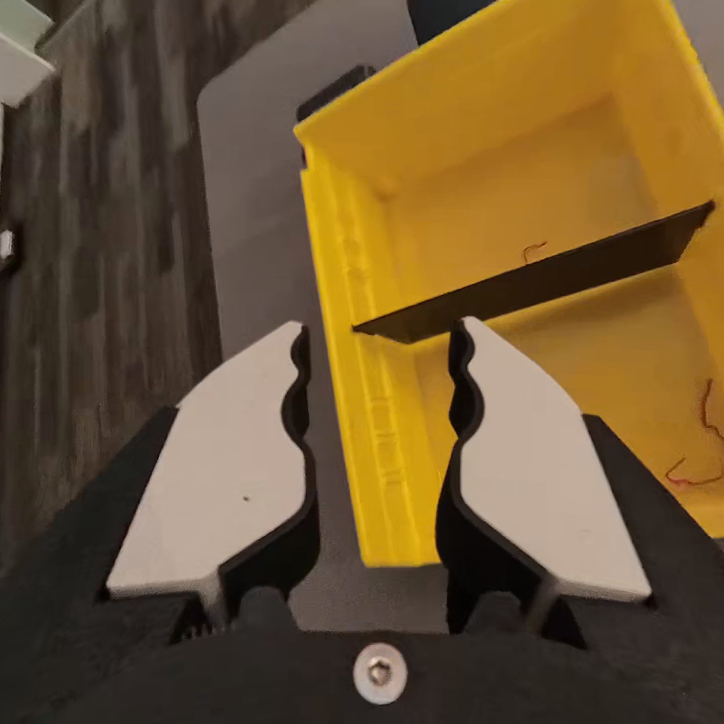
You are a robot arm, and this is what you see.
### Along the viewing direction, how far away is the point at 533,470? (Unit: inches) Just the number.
3.1

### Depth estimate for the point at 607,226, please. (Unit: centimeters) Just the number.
29.0

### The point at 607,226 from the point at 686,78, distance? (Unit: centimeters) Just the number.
10.2

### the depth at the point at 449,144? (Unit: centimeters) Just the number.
33.1

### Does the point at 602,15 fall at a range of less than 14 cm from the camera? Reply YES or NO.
NO.

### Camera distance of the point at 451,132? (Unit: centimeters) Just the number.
32.1

